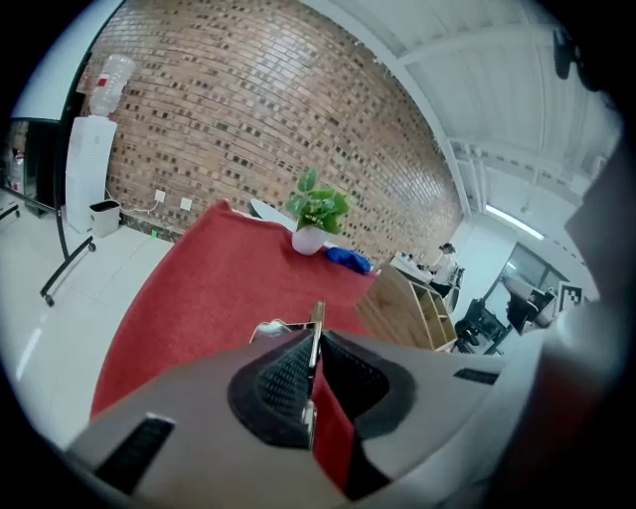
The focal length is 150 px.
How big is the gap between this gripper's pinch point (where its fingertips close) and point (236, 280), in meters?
0.201

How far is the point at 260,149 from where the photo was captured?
1.182m

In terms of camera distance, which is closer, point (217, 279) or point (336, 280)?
point (217, 279)

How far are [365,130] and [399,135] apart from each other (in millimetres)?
586

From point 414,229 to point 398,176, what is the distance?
4.125 ft

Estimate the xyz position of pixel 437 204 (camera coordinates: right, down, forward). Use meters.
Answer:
(2.490, -0.993, 2.599)

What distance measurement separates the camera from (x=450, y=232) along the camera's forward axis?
350.9cm

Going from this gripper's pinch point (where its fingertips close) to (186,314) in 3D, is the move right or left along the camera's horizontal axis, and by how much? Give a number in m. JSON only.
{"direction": "left", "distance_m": 0.175}

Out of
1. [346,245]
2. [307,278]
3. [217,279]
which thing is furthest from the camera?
[346,245]

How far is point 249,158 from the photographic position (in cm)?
118.9

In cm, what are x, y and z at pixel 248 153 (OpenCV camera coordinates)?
(-64.1, -89.9, 116.3)

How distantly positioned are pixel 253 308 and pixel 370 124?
80.36 inches

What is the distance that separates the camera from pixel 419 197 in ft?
7.455

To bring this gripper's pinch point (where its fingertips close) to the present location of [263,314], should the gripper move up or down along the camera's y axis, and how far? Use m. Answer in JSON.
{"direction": "down", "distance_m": 0.045}

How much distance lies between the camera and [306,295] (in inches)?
12.30

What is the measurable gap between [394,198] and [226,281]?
7.847 feet

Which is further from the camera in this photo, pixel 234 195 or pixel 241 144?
pixel 234 195

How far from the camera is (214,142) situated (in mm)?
993

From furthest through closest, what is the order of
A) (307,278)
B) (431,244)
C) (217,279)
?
(431,244), (307,278), (217,279)

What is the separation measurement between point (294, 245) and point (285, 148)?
50.07 inches

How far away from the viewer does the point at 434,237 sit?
3.191 meters

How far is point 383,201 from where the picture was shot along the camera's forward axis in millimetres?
2009

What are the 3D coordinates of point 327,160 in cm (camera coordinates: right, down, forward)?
(9.0, -96.6, 145.1)

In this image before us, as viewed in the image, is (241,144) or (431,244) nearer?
(241,144)

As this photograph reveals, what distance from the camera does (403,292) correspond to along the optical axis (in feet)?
0.884

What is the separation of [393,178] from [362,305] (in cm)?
212.2

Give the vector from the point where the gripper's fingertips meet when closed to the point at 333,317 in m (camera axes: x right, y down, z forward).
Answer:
(0.022, 0.083, 0.185)
